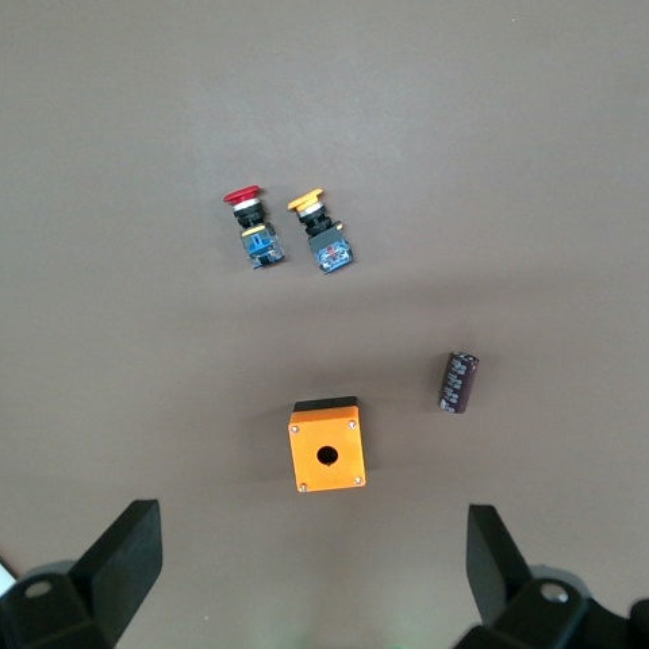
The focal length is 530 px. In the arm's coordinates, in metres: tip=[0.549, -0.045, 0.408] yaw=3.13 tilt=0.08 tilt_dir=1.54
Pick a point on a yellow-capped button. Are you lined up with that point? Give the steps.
Yellow-capped button: at (319, 230)
Spot straight below the gripper: (340, 309)
Gap right in the picture ≈ -0.019 m
Gap up in the picture ≈ 0.084 m
Picture right, in the arm's axes = (cos(yaw), sin(yaw)) = (cos(3.13), sin(3.13)) = (-1.000, 0.012)
Picture up, in the arm's axes = (-sin(yaw), cos(yaw)) = (-0.012, -1.000)
Move = gap right × picture right + gap up × picture up = -0.019 × (-1.000, 0.012) + 0.084 × (-0.012, -1.000) = (0.018, -0.084) m
Goal = tip + move = (0.549, -0.045) + (0.018, -0.084) = (0.567, -0.129) m
Distance to move = √(0.018² + (-0.084)²) = 0.086 m
Lined up (within 0.02 m)? 0.086 ≥ 0.02, so no
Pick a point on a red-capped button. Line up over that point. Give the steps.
Red-capped button: at (249, 223)
Spot straight below the gripper: (340, 309)
Gap right in the picture ≈ -0.088 m
Gap up in the picture ≈ 0.091 m
Picture right, in the arm's axes = (cos(yaw), sin(yaw)) = (cos(3.13), sin(3.13)) = (-1.000, 0.012)
Picture up, in the arm's axes = (-sin(yaw), cos(yaw)) = (-0.012, -1.000)
Move = gap right × picture right + gap up × picture up = -0.088 × (-1.000, 0.012) + 0.091 × (-0.012, -1.000) = (0.087, -0.092) m
Goal = tip + move = (0.549, -0.045) + (0.087, -0.092) = (0.636, -0.137) m
Distance to move = √(0.087² + (-0.092)²) = 0.127 m
Lined up before the move (within 0.02 m)? 0.127 ≥ 0.02, so no
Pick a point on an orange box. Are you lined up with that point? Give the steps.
Orange box: at (326, 450)
Spot straight below the gripper: (340, 309)
Gap right in the picture ≈ -0.015 m
Gap up in the picture ≈ -0.144 m
Picture right, in the arm's axes = (cos(yaw), sin(yaw)) = (cos(3.13), sin(3.13)) = (-1.000, 0.012)
Picture up, in the arm's axes = (-sin(yaw), cos(yaw)) = (-0.012, -1.000)
Move = gap right × picture right + gap up × picture up = -0.015 × (-1.000, 0.012) + (-0.144) × (-0.012, -1.000) = (0.017, 0.144) m
Goal = tip + move = (0.549, -0.045) + (0.017, 0.144) = (0.566, 0.099) m
Distance to move = √(0.017² + 0.144²) = 0.145 m
Lined up (within 0.02 m)? 0.145 ≥ 0.02, so no
